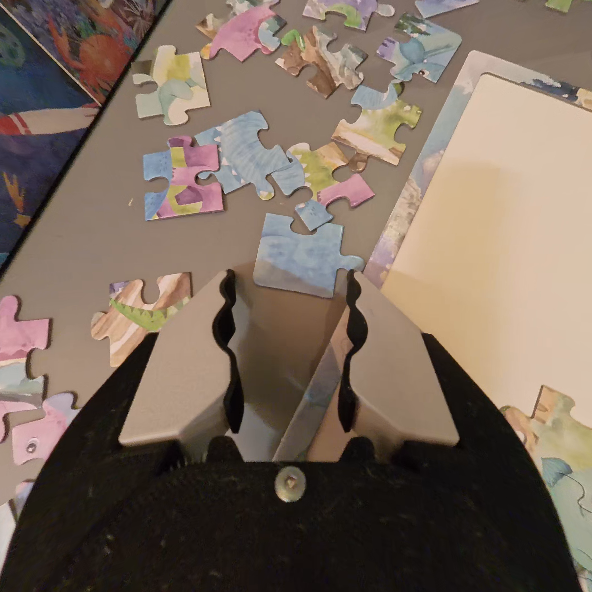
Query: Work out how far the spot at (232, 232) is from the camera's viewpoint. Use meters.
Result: Somewhere near 0.159m.
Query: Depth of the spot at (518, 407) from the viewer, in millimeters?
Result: Close to 136mm.
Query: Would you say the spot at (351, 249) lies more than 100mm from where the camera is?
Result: Yes
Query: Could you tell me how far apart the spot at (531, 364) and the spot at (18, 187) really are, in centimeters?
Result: Best guess: 29.4cm.
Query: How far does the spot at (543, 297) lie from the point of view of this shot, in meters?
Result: The camera is 0.149m from the spot at (543, 297).
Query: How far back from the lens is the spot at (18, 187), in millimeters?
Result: Its depth is about 148mm.
